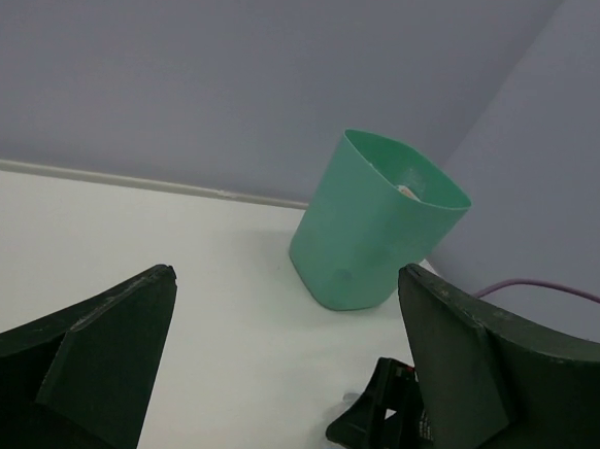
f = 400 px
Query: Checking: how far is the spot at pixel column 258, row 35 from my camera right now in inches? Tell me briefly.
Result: Roughly 27.0 inches.
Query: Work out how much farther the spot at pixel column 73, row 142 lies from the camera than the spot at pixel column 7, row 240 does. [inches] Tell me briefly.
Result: 6.2 inches behind.
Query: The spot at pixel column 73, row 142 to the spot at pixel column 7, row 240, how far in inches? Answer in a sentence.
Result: It's about 8.9 inches.
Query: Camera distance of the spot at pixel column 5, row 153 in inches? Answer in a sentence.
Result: I'd estimate 26.1 inches.
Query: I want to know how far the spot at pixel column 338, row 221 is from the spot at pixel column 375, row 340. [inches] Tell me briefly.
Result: Roughly 8.7 inches in a straight line.
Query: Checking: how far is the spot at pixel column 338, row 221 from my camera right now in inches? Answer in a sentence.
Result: I'd say 25.5 inches.
